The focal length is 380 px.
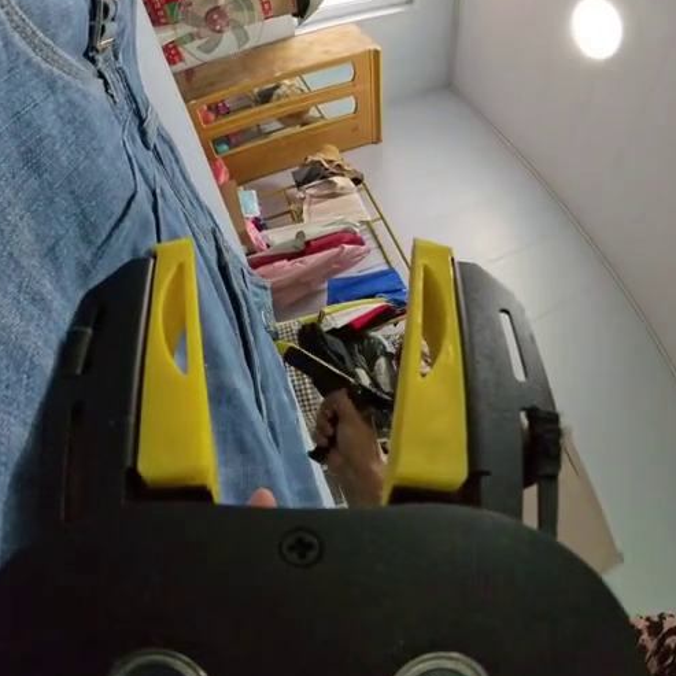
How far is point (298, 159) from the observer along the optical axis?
3.456 metres

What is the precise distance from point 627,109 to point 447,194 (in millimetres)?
1758

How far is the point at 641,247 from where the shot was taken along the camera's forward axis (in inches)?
98.25

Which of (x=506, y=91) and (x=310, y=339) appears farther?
(x=506, y=91)

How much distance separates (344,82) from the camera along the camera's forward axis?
112.94 inches

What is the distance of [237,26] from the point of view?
1.577 meters

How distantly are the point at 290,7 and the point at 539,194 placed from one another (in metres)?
2.787

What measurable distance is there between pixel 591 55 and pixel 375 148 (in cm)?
226.2

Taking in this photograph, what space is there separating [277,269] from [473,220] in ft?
6.263

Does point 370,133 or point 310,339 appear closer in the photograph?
point 310,339

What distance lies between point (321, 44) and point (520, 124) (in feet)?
6.862

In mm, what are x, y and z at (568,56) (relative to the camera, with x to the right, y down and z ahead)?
(1924, -2074, 2199)

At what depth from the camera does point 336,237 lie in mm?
2444

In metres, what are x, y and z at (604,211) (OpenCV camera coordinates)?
(2.287, -0.928, 2.723)

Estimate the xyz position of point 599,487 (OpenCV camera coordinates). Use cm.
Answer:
(187.4, 117.1, 239.5)

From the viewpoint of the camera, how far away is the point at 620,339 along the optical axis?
272.8 centimetres

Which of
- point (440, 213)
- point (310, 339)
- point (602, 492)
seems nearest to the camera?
point (310, 339)

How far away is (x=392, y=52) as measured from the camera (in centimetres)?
334.6

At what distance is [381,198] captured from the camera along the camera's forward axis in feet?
11.052

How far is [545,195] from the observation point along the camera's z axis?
3.255 m

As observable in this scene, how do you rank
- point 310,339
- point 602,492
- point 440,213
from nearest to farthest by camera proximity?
point 310,339
point 602,492
point 440,213

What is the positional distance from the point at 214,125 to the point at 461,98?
2.942m
